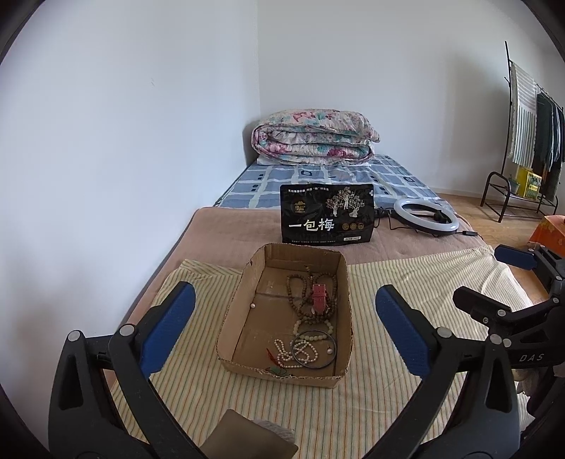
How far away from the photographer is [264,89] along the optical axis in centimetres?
145.1

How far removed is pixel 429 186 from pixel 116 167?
7.227 ft

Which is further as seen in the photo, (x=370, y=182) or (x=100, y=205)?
(x=370, y=182)

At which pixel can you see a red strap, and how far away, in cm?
(320, 296), 32.4 cm

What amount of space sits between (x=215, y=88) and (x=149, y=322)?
899 millimetres

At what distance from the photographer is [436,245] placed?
0.511 m

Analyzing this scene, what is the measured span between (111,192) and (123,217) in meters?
0.061

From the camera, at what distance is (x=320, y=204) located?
1.711 feet

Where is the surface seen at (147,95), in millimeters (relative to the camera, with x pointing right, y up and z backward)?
(-315, 294, -367)

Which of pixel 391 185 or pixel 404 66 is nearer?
pixel 391 185

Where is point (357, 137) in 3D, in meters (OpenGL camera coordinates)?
(0.426, 0.485, -1.128)

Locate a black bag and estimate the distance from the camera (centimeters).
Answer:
(327,218), 52.8 centimeters

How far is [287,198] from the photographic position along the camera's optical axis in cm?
51.5

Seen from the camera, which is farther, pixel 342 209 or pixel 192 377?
pixel 342 209

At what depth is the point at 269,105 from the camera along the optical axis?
4.969 ft

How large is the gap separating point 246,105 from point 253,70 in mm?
346

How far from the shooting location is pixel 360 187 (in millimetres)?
506

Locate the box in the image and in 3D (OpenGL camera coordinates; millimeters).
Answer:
(230, 317), at (-79, -140, -293)

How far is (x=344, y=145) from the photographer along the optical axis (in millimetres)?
1188

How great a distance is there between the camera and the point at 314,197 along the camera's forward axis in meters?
0.517

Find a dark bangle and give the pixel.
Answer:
(314, 350)
